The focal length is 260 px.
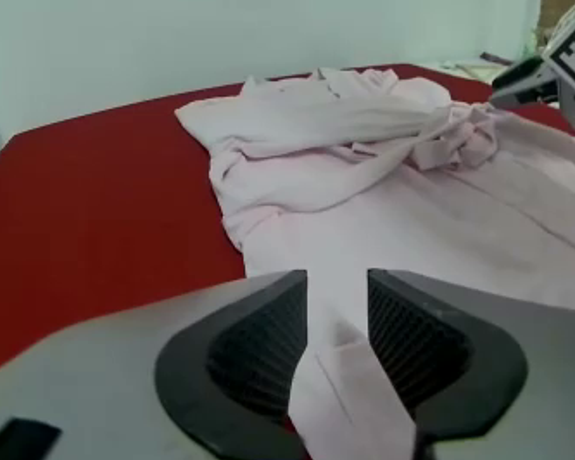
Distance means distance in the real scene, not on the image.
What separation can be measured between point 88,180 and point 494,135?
1.873ft

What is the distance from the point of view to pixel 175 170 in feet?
1.00

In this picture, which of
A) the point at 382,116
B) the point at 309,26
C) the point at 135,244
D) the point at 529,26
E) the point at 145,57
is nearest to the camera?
the point at 135,244

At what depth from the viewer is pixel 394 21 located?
0.62m

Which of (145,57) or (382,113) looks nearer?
(382,113)

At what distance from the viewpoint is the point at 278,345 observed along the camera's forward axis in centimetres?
10.4

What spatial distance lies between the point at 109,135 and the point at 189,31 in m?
0.29

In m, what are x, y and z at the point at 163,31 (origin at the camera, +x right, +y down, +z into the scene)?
(-0.289, -0.397, 0.436)

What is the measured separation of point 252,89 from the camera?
458mm

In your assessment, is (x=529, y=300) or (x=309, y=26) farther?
(x=309, y=26)

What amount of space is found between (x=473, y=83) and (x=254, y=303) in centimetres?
80.6

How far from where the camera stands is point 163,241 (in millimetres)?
226

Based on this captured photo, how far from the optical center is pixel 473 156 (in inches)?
10.45

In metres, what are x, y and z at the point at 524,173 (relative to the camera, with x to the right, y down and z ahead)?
(0.286, -0.049, 0.238)

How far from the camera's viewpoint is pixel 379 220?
21.6cm

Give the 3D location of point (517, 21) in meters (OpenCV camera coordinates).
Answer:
(1.157, -0.974, 0.710)

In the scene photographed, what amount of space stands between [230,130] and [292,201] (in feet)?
0.58

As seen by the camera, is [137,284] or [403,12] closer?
[137,284]

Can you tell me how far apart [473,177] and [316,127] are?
213mm

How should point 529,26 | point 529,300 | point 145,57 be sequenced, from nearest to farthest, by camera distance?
point 529,300 < point 145,57 < point 529,26

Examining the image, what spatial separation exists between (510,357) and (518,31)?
1.62 m

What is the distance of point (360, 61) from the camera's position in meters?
0.67

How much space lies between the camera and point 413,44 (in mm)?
704
